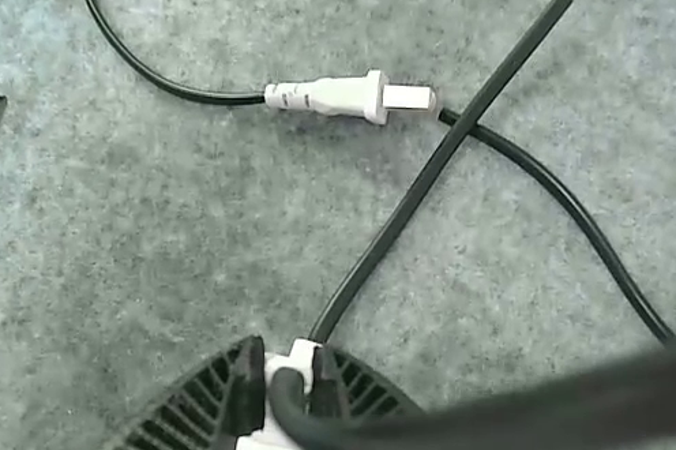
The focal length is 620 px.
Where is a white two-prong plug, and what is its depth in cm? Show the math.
Location: (368, 97)
Opposite edges: (288, 83), (435, 105)
Size in pixels = sqrt((435 - 288)^2 + (105 - 83)^2) = 149 px
True size: about 4.8 cm
Depth = focal length * true size / size in pixels = 620 * 4.8 / 149 = 20.0 cm
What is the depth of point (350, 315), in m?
0.19
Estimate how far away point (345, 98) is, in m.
0.19
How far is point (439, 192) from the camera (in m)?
0.20
